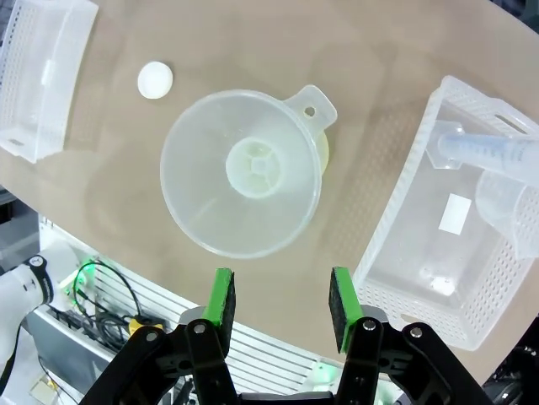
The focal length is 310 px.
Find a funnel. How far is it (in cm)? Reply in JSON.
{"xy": [245, 173], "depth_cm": 22.7}
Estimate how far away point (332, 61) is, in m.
0.342
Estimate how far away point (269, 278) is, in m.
0.435
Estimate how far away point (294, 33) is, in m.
0.342
